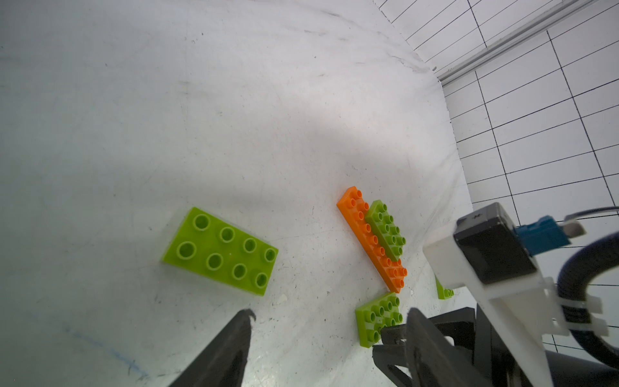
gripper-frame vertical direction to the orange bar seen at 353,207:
down
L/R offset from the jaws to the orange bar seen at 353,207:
right by 4 cm
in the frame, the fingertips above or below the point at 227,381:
above
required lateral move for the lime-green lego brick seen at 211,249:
left
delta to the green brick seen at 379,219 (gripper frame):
right by 7 cm; down by 4 cm; forward by 14 cm
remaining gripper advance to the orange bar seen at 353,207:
14 cm
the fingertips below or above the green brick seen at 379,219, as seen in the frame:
below
